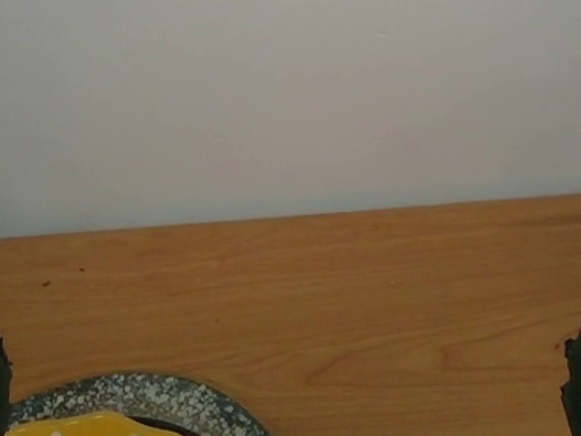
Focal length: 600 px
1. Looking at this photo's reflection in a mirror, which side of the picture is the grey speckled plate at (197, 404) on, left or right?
right
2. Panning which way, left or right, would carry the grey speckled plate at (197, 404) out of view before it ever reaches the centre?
right
